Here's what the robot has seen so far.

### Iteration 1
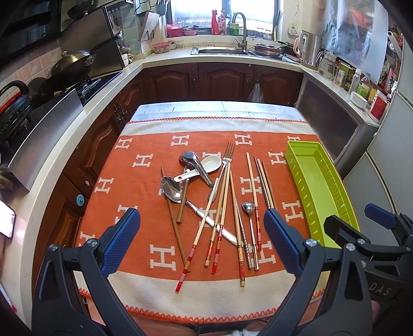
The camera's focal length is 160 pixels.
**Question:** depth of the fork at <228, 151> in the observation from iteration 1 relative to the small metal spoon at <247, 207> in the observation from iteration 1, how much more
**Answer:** 10.4 cm

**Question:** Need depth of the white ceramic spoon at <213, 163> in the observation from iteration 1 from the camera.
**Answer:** 36.3 cm


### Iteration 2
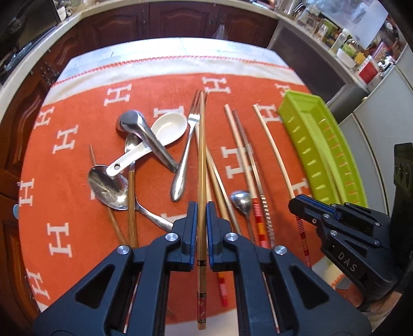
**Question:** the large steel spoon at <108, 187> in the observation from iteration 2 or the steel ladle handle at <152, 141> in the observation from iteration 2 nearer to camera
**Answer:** The large steel spoon

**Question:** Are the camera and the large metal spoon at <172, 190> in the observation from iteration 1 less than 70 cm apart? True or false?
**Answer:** True

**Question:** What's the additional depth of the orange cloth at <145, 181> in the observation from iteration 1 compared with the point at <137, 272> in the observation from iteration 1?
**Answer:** 13.1 cm

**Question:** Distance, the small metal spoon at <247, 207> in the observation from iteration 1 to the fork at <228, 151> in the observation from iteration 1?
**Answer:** 15.7 cm

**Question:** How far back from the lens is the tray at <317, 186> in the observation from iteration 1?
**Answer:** 31.4 cm

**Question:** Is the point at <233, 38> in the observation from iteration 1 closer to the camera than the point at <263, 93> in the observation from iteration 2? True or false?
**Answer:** False

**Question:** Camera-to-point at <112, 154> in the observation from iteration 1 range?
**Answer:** 40.2 cm

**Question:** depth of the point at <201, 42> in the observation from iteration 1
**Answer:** 113.3 cm

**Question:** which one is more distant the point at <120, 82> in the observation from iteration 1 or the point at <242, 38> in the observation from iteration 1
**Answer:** The point at <242, 38> in the observation from iteration 1

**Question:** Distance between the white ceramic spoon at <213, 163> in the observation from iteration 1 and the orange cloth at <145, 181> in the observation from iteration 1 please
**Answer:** 16.1 cm

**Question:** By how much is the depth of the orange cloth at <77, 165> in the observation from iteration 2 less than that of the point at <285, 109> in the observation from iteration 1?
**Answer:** 40.1 cm

